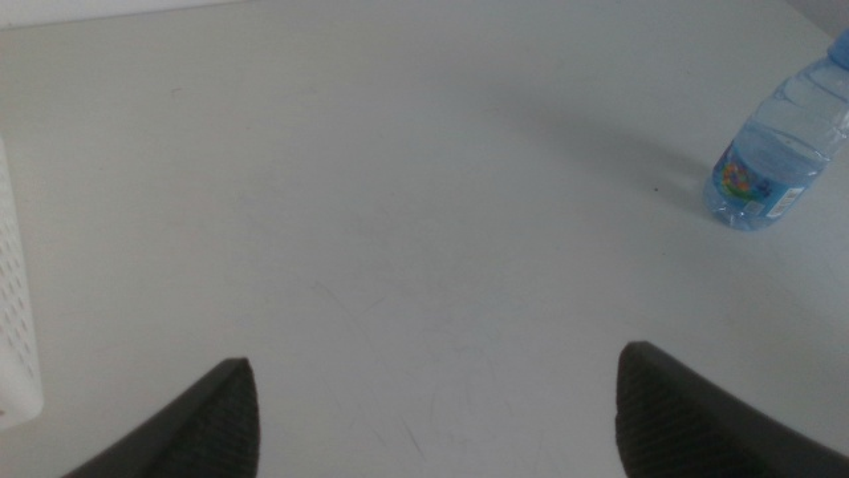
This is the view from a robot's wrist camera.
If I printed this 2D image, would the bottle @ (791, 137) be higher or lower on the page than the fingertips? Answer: higher
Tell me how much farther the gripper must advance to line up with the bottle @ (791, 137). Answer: roughly 0.305 meters
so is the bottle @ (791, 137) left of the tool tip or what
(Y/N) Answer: N
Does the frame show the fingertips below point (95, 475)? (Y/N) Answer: N
